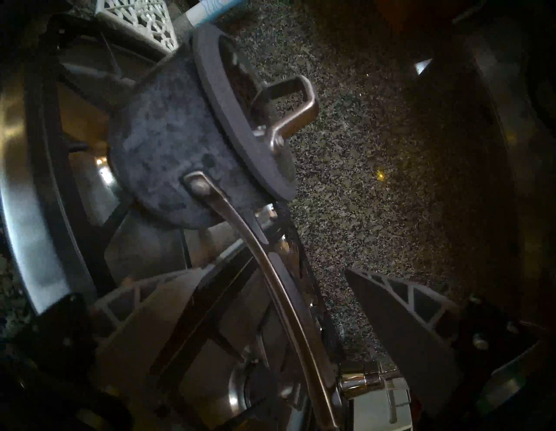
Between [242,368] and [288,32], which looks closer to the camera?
[242,368]

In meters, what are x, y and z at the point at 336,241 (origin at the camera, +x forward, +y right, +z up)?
(0.597, 0.177, -0.078)

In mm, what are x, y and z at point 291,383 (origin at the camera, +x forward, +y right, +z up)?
(294, 26, -261)

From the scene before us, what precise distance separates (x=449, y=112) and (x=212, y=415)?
723mm

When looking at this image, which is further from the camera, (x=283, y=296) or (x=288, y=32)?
(x=288, y=32)

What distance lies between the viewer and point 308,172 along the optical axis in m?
0.581

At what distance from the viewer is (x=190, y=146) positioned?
0.390 ft

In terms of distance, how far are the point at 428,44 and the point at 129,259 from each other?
2.447ft

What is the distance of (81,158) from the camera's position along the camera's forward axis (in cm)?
12.3

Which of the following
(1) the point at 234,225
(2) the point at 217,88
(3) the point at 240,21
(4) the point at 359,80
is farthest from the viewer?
(3) the point at 240,21

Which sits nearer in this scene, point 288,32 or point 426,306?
point 426,306

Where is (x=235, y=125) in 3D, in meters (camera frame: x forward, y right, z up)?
(0.109, -0.021, 0.047)

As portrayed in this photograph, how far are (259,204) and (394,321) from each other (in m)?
0.108

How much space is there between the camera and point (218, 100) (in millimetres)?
103

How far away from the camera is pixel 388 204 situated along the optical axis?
54.1 centimetres

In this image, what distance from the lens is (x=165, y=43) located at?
0.282 m

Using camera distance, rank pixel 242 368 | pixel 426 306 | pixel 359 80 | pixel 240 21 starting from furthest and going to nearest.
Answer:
pixel 240 21
pixel 359 80
pixel 242 368
pixel 426 306

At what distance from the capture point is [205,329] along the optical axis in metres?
0.180

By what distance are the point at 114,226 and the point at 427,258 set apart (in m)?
0.677

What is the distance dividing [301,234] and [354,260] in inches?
6.70

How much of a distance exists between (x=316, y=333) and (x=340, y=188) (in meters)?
0.492

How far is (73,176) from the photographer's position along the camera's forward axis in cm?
11.4

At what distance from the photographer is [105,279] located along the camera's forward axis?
115 mm
